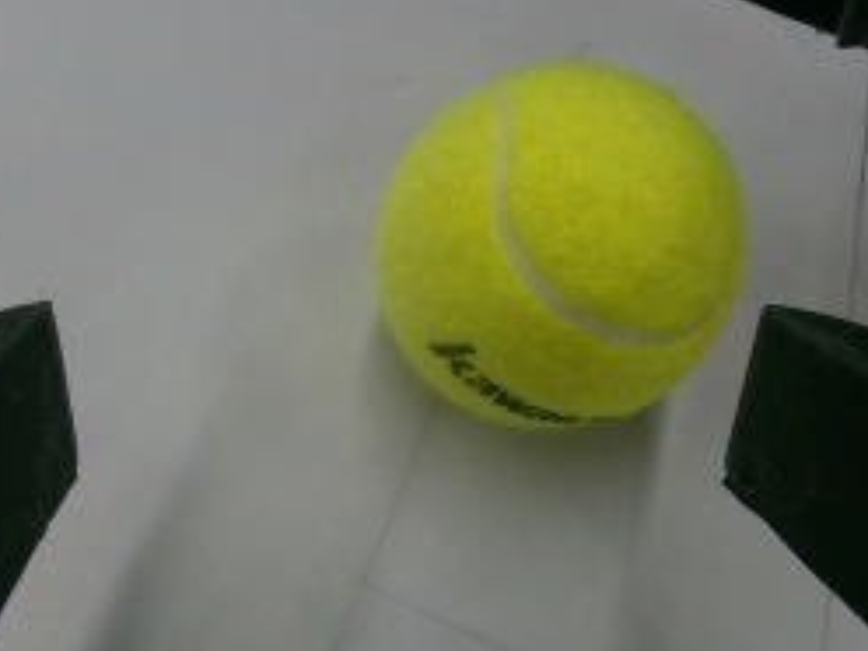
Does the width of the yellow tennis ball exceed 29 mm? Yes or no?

yes

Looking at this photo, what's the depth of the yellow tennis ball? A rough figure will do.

115 mm

